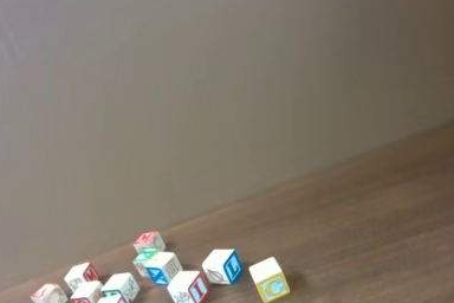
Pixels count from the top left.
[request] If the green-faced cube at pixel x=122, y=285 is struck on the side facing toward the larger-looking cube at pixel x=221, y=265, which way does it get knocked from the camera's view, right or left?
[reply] left
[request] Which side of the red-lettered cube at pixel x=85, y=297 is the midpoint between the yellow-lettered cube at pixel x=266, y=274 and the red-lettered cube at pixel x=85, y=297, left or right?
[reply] right
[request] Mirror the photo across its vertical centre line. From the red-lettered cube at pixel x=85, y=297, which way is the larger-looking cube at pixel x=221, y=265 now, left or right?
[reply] left
